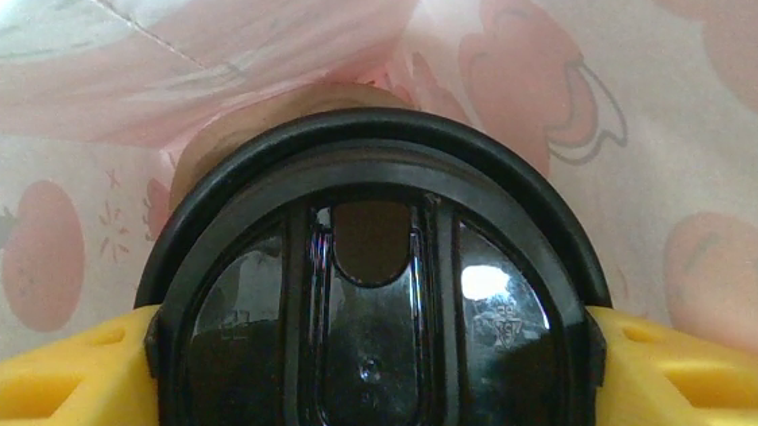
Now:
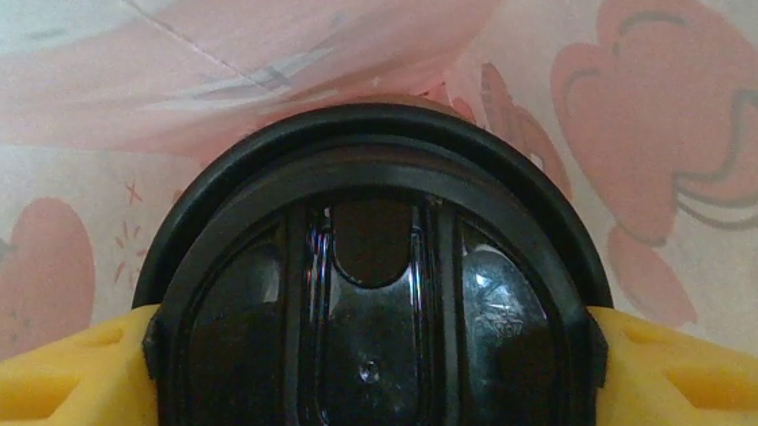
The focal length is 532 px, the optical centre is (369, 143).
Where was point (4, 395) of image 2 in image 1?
on the gripper
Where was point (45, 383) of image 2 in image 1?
on the gripper
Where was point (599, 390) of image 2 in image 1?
on the gripper
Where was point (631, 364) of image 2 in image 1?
on the gripper
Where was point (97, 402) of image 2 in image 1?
on the gripper
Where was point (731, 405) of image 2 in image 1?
on the gripper
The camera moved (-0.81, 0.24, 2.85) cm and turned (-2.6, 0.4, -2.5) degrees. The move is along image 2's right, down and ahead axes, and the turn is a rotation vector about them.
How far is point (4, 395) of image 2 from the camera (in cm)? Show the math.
In image 1: it moves with the camera, so can't triangulate
Estimated depth ≈ 6.8 cm
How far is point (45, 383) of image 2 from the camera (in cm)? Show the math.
In image 1: it moves with the camera, so can't triangulate
Estimated depth ≈ 7.0 cm
